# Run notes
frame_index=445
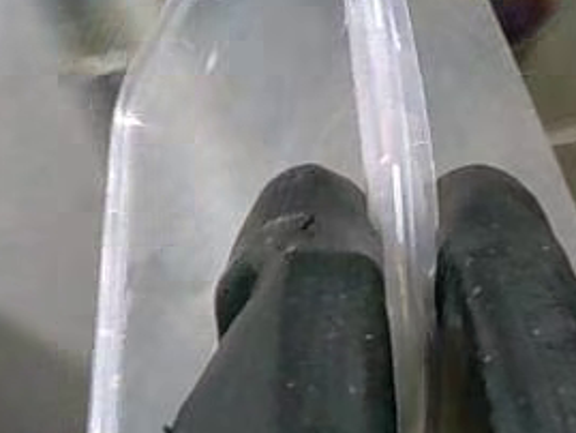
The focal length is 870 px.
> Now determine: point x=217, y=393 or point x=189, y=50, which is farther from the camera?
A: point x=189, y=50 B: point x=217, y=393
A
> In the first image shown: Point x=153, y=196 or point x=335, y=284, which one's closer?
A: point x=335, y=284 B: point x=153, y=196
A
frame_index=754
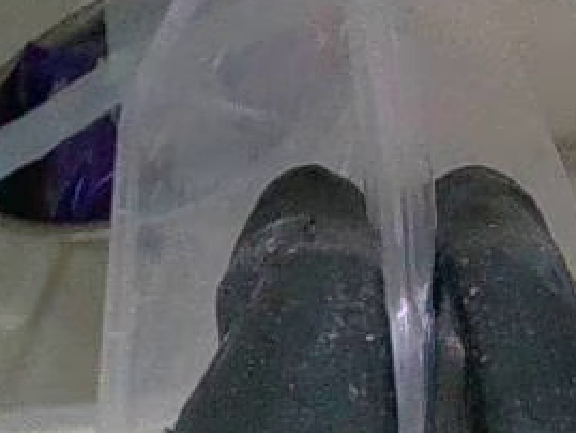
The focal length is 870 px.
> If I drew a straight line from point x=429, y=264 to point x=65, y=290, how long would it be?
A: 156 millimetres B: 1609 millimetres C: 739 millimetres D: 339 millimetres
D
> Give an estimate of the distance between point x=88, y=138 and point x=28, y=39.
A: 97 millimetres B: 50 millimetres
A
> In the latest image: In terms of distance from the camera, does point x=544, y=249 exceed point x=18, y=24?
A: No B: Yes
A
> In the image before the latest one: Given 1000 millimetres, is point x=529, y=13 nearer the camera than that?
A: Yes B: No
A
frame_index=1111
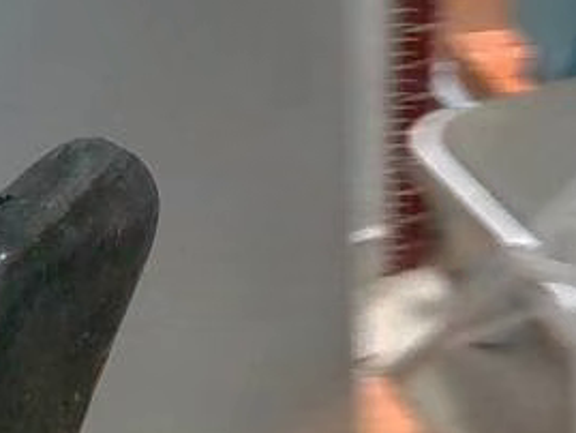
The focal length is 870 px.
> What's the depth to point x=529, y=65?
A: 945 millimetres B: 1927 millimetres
A
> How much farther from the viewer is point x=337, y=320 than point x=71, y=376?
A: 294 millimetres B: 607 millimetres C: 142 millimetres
B
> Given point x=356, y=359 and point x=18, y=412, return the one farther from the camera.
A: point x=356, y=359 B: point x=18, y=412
A
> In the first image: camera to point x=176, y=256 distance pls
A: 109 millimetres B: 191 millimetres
B
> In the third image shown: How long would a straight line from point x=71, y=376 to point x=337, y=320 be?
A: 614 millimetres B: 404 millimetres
A
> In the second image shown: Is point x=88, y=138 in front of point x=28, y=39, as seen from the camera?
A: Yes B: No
A
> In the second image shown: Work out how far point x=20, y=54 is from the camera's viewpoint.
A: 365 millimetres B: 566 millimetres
A
